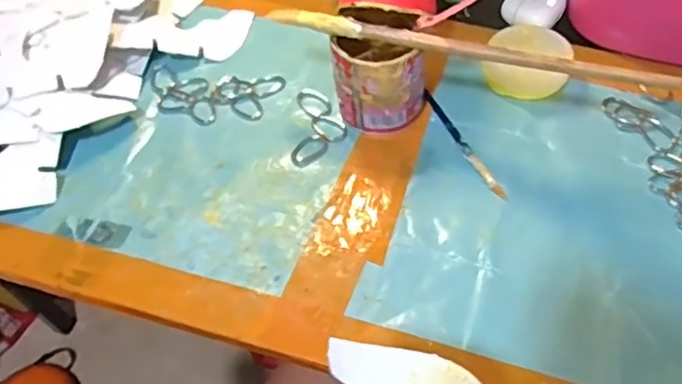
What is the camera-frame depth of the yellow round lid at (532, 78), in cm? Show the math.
Edge pixels: (483, 76), (568, 76)
True size parallel to the image plane ≈ 6.6 cm
Size in pixels = 568 - 483 = 85 px
Focal length ≈ 630 px
Distance = focal length · true size / size in pixels = 630 · 6.6 / 85 = 48.9 cm
